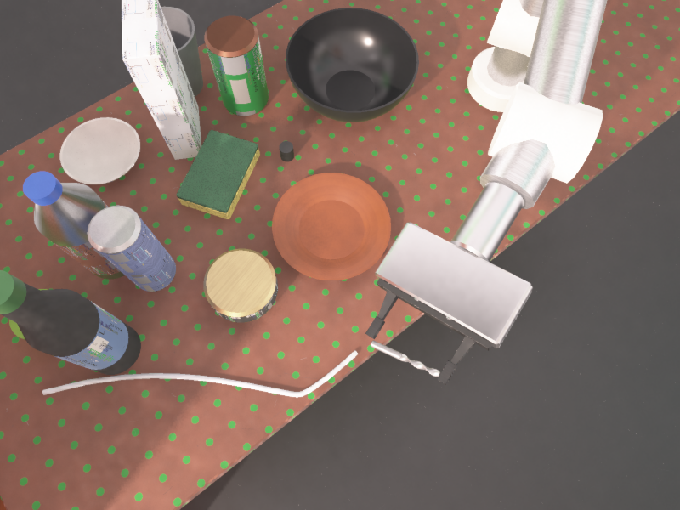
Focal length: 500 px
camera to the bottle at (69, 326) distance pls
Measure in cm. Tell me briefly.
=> Roughly 44.5 cm.
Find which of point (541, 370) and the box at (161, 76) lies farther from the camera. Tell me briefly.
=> Point (541, 370), it's more distant.
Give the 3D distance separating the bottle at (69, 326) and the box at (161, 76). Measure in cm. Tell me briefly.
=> Somewhere around 27.8 cm.
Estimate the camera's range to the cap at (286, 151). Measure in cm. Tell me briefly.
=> Somewhere near 67.0 cm.
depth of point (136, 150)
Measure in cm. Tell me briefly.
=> It's about 67.3 cm away.
